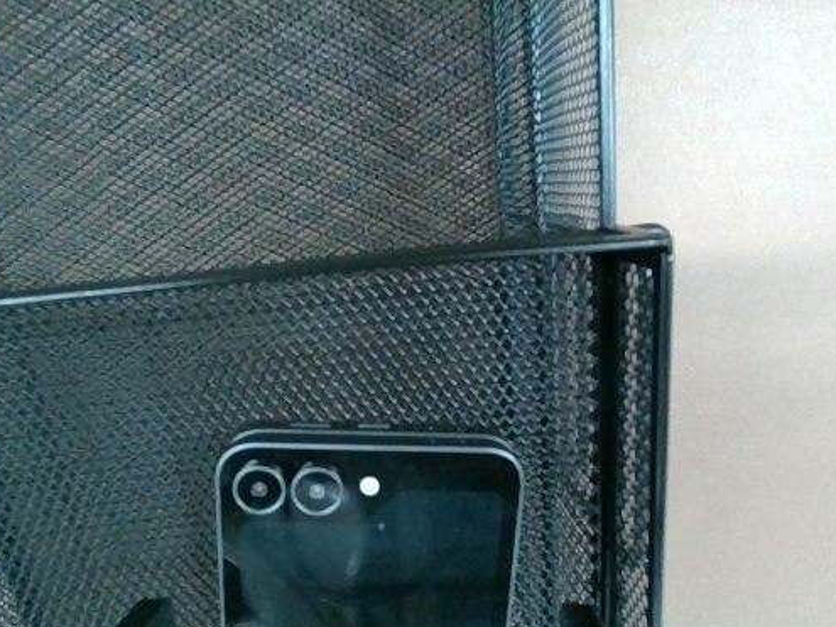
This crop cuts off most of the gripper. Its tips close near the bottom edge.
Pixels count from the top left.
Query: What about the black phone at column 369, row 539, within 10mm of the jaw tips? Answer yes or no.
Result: no
